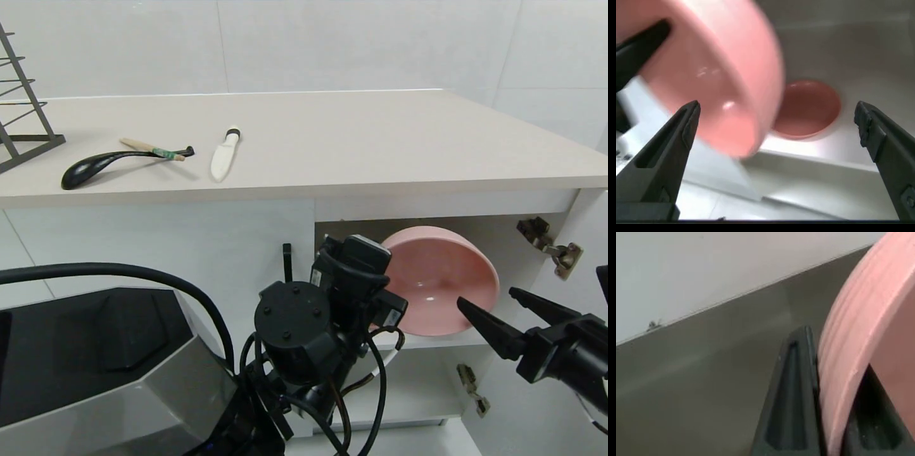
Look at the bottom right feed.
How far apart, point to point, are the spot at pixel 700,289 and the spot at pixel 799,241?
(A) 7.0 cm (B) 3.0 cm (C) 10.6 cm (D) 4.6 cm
D
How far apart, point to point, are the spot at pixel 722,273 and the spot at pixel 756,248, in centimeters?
1.7 cm
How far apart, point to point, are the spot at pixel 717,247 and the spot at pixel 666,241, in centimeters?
1.8 cm
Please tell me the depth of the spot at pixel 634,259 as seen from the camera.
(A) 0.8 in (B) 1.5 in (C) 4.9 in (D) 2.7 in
C
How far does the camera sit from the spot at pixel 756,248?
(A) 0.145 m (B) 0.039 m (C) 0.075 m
A
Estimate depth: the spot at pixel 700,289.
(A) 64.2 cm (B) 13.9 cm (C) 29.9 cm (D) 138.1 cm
B
